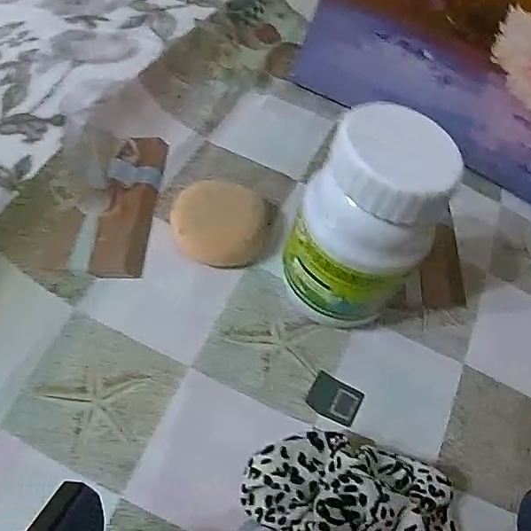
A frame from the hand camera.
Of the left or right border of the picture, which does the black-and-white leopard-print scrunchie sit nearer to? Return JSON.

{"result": "right"}

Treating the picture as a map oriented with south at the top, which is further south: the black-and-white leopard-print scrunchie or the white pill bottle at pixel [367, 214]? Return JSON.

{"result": "the white pill bottle"}

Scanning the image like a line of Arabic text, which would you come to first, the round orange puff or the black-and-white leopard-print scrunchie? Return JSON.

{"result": "the black-and-white leopard-print scrunchie"}

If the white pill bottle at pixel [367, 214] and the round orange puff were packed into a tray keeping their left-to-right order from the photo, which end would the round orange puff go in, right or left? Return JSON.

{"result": "left"}

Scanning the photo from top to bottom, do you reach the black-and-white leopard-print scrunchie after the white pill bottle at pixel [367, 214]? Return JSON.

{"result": "yes"}

